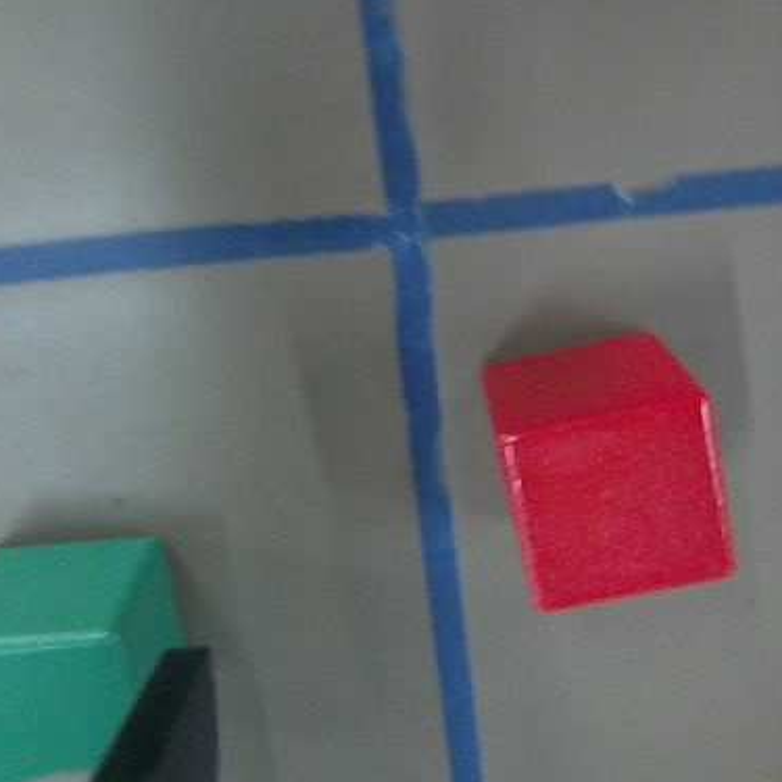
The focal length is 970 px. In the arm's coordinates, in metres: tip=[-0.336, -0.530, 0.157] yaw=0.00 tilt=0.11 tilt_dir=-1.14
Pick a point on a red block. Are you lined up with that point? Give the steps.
Red block: at (603, 424)
Spot straight below the gripper: (454, 436)
Offset right in the picture ≈ 0.031 m
Offset up in the picture ≈ 0.020 m
Picture right, in the arm's axes = (cos(yaw), sin(yaw)) = (cos(0.00), sin(0.00)) = (1.000, 0.000)
Picture up, in the arm's axes = (-sin(yaw), cos(yaw)) = (0.000, 1.000)
Move = offset right * picture right + offset up * picture up = 0.031 * (1.000, 0.000) + 0.020 * (0.000, 1.000) = (0.031, 0.020) m
New position = tip + move = (-0.336, -0.530) + (0.031, 0.020) = (-0.305, -0.510) m
Length of the move = sqrt(0.031^2 + 0.020^2) = 0.037 m
Lined up (within 0.02 m)? 0.037 >= 0.02, so no
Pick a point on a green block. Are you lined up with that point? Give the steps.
Green block: at (38, 660)
Spot straight below the gripper: (454, 436)
Offset right in the picture ≈ -0.103 m
Offset up in the picture ≈ -0.036 m
Picture right, in the arm's axes = (cos(yaw), sin(yaw)) = (cos(0.00), sin(0.00)) = (1.000, 0.000)
Picture up, in the arm's axes = (-sin(yaw), cos(yaw)) = (0.000, 1.000)
Move = offset right * picture right + offset up * picture up = -0.103 * (1.000, 0.000) + (-0.036) * (0.000, 1.000) = (-0.103, -0.036) m
New position = tip + move = (-0.336, -0.530) + (-0.103, -0.036) = (-0.439, -0.566) m
Length of the move = sqrt((-0.103)^2 + (-0.036)^2) = 0.109 m
Lined up (within 0.02 m)? 0.109 >= 0.02, so no
